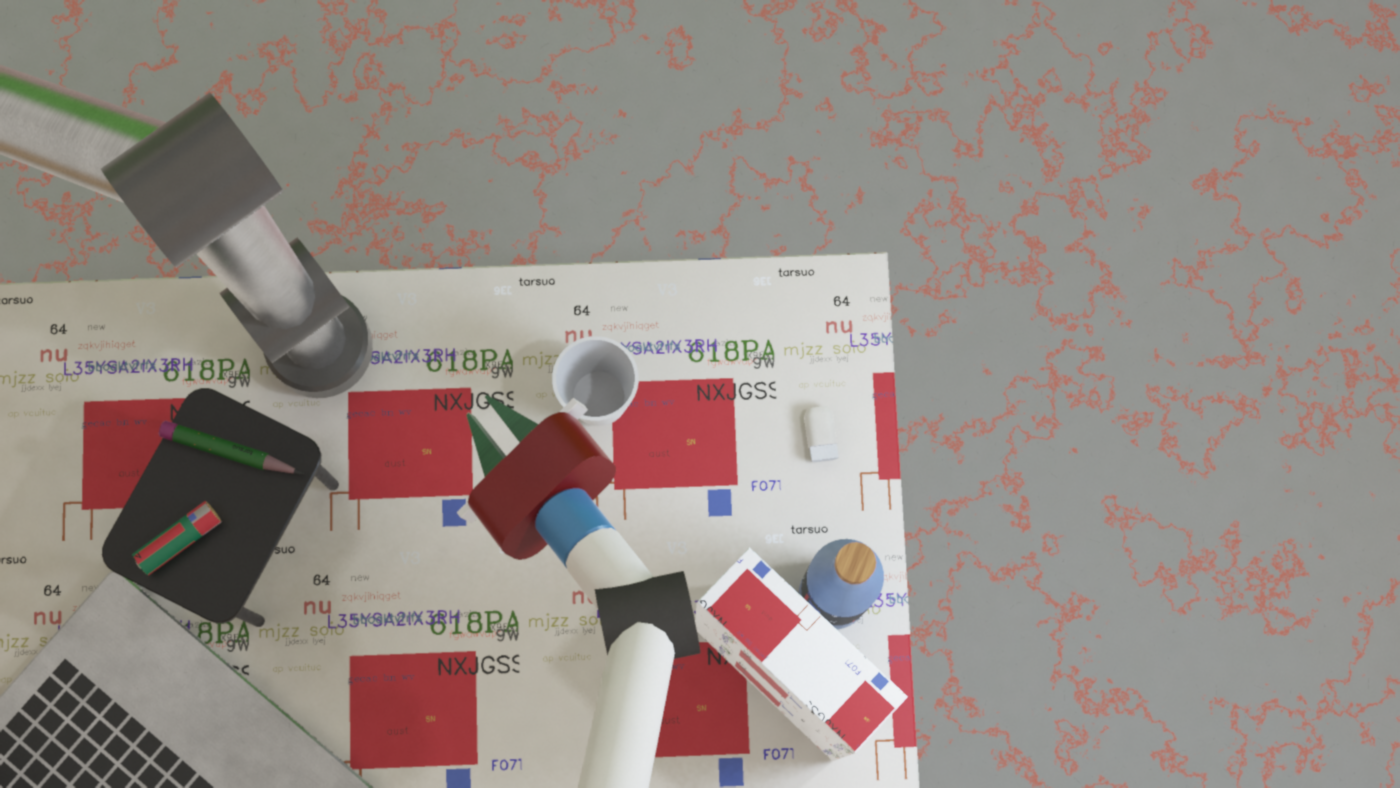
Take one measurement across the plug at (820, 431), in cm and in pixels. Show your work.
Real span ≈ 4.7 cm
Endpoints: (817, 407), (825, 460)
Span in pixels = sqrt((825 - 817)^2 + (460 - 407)^2) = 54 px
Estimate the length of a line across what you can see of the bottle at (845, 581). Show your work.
Real span ≈ 5.8 cm
Endpoints: (816, 554), (871, 605)
Span in pixels = sqrt((871 - 816)^2 + (605 - 554)^2) = 75 px
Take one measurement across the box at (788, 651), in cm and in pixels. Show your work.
Real span ≈ 16.0 cm
Endpoints: (716, 583), (873, 732)
Span in pixels = sqrt((873 - 716)^2 + (732 - 583)^2) = 216 px
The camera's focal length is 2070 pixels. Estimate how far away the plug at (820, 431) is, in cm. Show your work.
Distance from the camera = focal length * real span / span in pixels = 2070 * 4.7 / 54 = 180.2 cm
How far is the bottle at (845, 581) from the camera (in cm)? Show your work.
Distance from the camera = focal length * real span / span in pixels = 2070 * 5.8 / 75 = 160.1 cm
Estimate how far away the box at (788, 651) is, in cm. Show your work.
Distance from the camera = focal length * real span / span in pixels = 2070 * 16.0 / 216 = 153.3 cm
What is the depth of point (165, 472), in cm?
165.1
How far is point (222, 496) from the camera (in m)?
1.648
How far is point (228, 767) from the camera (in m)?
1.726
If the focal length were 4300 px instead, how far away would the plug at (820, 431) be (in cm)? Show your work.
Distance from the camera = focal length * real span / span in pixels = 4300 * 4.7 / 54 = 374.3 cm
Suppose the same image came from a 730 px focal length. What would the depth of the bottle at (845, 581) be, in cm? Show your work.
Distance from the camera = focal length * real span / span in pixels = 730 * 5.8 / 75 = 56.5 cm
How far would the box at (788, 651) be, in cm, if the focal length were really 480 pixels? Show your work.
Distance from the camera = focal length * real span / span in pixels = 480 * 16.0 / 216 = 35.6 cm
